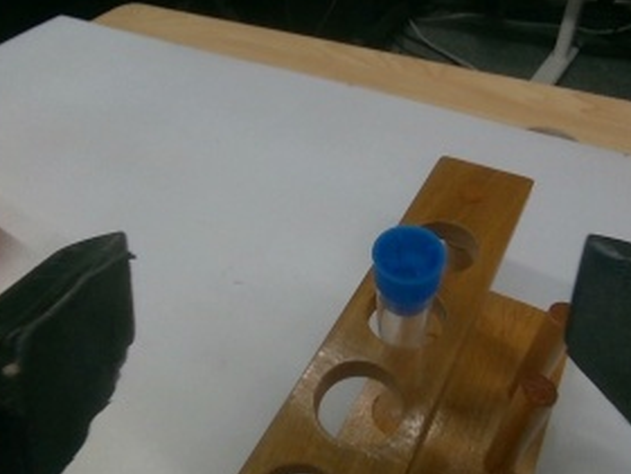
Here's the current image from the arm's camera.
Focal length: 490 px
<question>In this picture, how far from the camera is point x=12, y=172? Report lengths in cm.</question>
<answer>35.6cm</answer>
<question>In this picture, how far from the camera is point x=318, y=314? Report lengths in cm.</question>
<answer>24.8cm</answer>
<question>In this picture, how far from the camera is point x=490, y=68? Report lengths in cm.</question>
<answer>158.2cm</answer>
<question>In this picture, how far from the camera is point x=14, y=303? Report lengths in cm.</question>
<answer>6.1cm</answer>
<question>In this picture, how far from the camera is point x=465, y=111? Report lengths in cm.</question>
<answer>39.0cm</answer>
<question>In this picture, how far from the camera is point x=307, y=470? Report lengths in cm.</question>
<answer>11.7cm</answer>
